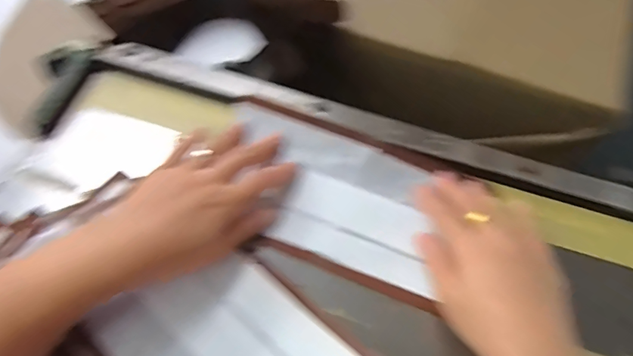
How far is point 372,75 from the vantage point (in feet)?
1.985

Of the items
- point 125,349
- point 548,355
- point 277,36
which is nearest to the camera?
point 548,355

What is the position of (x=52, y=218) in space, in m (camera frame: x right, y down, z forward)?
(-0.198, 0.030, 0.330)

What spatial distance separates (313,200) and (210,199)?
0.084m

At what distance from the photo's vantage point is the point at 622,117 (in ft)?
1.868

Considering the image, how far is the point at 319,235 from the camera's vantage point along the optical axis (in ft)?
1.120

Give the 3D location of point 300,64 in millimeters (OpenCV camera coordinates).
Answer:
(-22, -152, 588)

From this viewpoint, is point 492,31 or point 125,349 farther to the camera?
point 492,31

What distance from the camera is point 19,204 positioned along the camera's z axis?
0.342 meters

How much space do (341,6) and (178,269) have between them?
436mm

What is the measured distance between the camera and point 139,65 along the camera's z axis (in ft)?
1.288

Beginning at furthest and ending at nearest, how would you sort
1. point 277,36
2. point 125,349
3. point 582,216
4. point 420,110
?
point 420,110 > point 277,36 > point 582,216 > point 125,349

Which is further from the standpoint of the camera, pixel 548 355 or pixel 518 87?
pixel 518 87

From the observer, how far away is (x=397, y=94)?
0.618 metres

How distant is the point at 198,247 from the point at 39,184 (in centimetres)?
15.4

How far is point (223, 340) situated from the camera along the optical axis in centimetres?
30.0

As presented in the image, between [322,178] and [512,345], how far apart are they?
7.04 inches

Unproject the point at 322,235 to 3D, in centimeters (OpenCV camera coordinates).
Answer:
(0.5, 4.5, 34.1)

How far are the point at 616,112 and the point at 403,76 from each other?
273mm

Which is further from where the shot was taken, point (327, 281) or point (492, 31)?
point (492, 31)

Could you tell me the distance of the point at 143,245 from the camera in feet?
0.906

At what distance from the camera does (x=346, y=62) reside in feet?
1.953

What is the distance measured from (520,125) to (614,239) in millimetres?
303
